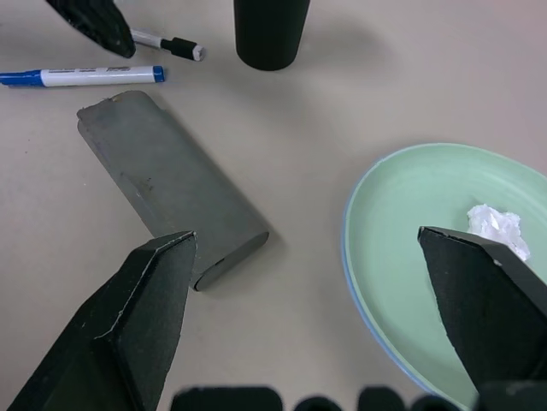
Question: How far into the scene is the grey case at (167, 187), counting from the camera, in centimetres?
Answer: Depth: 22.6 cm.

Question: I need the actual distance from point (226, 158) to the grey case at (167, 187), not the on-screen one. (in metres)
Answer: Around 0.059 m.

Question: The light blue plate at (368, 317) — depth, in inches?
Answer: I'd say 7.5 in.

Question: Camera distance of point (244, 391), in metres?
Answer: The depth is 0.050 m.

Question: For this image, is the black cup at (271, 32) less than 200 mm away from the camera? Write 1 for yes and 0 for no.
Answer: 0

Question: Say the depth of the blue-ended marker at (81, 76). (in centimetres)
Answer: It's 28.8 cm away.

